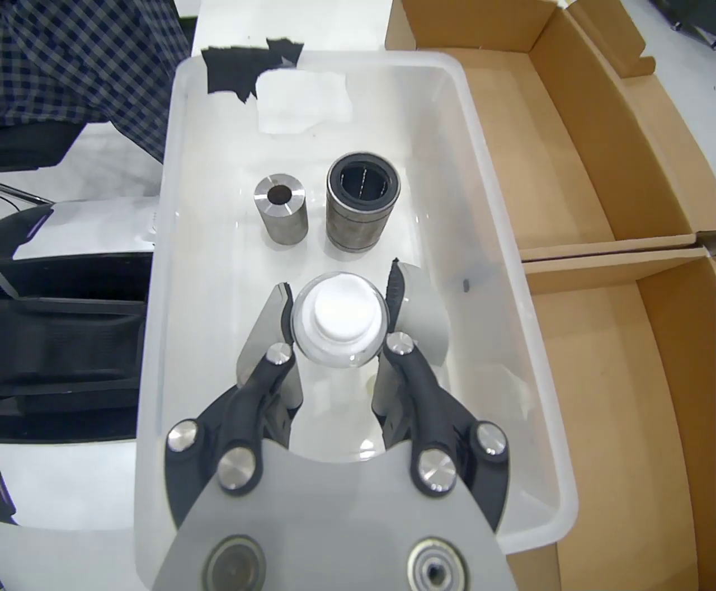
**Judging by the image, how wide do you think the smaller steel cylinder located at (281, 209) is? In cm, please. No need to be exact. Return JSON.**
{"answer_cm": 4}

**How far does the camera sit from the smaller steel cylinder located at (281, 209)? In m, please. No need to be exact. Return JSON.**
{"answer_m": 0.20}

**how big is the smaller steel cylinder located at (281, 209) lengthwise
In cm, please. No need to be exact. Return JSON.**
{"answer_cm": 6}

